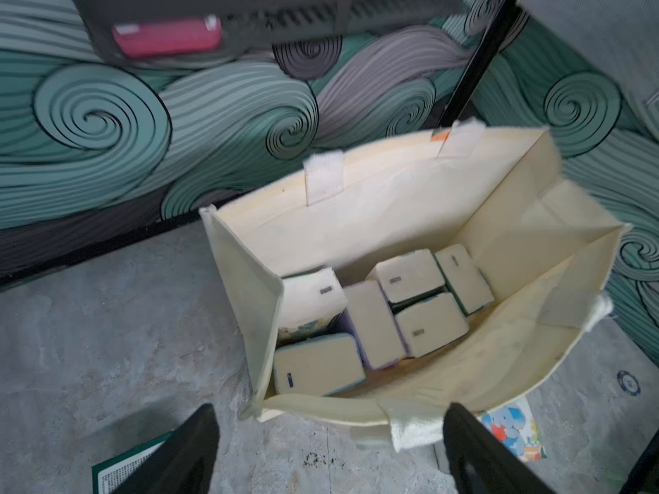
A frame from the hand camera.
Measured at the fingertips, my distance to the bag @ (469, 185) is 32 cm.
